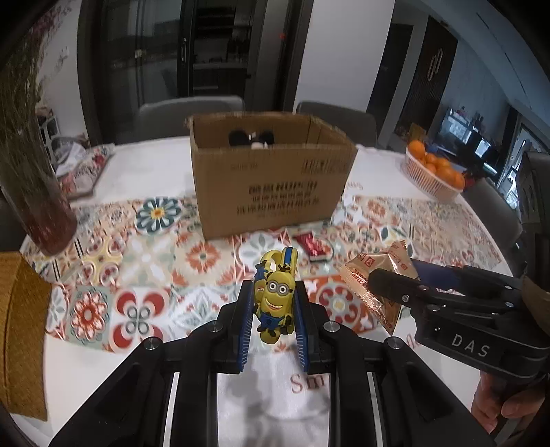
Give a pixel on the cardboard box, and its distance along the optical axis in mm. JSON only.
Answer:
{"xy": [272, 179], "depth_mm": 272}

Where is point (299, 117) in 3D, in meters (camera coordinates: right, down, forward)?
(0.051, -0.222, 0.360)

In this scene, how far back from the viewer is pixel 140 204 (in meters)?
0.36

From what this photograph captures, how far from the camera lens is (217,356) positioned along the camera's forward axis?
0.223 feet

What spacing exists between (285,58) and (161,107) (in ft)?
3.57

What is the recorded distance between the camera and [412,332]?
257 millimetres

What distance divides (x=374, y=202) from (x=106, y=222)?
0.59m

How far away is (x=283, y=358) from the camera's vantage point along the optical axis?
22.5cm

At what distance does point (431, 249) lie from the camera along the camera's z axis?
385mm

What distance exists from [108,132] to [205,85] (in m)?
1.95

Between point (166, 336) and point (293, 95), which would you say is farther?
point (293, 95)

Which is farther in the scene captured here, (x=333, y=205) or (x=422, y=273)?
(x=333, y=205)

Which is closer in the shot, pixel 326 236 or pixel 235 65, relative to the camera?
pixel 326 236

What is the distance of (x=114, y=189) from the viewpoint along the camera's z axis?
381mm

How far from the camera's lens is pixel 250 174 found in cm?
25.4

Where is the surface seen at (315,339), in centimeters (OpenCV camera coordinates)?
(1.6, 4.1, 7.3)

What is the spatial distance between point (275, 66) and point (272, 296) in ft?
5.55

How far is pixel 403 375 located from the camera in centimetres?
4.7
